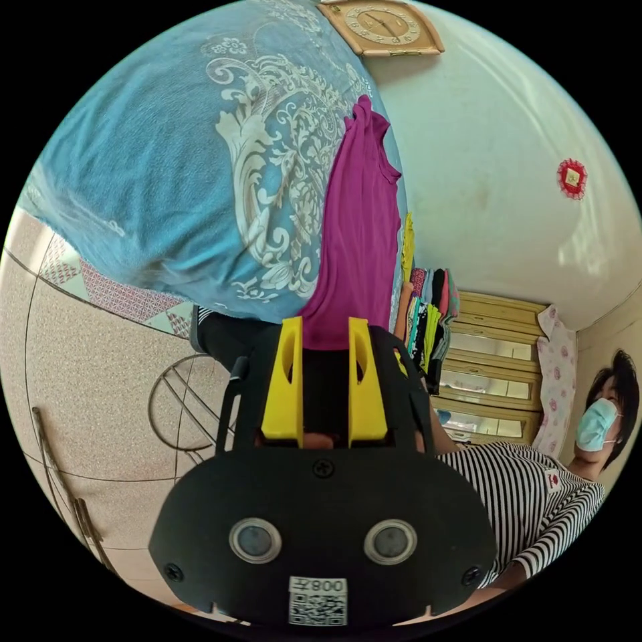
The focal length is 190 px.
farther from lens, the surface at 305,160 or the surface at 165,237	the surface at 305,160
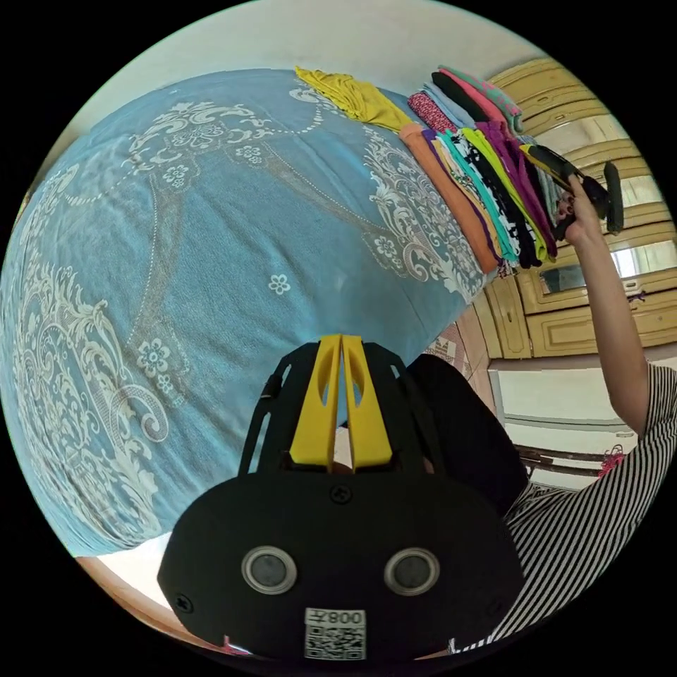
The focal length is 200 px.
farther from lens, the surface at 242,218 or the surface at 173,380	the surface at 242,218
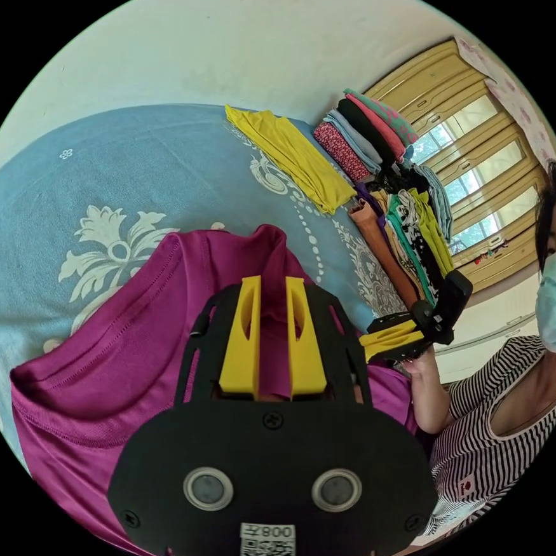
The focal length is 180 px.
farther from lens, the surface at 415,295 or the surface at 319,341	the surface at 415,295
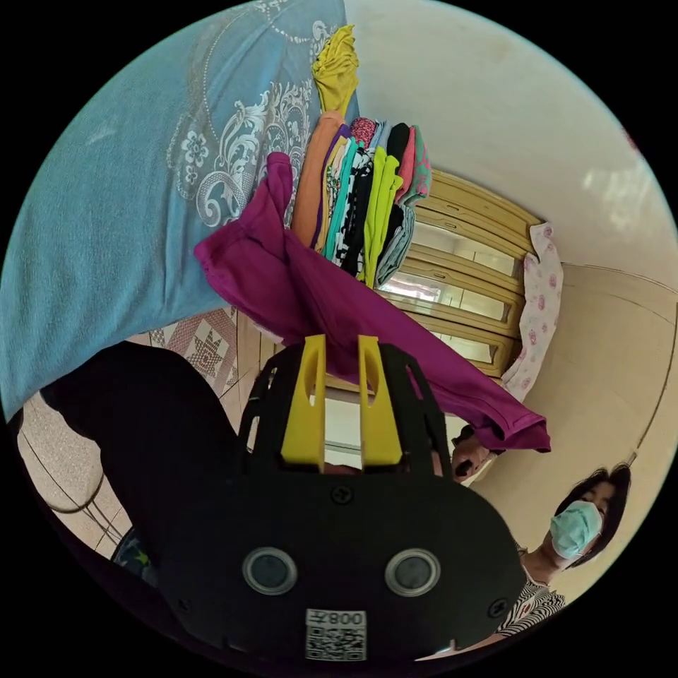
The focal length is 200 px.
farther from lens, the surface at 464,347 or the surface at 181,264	the surface at 464,347
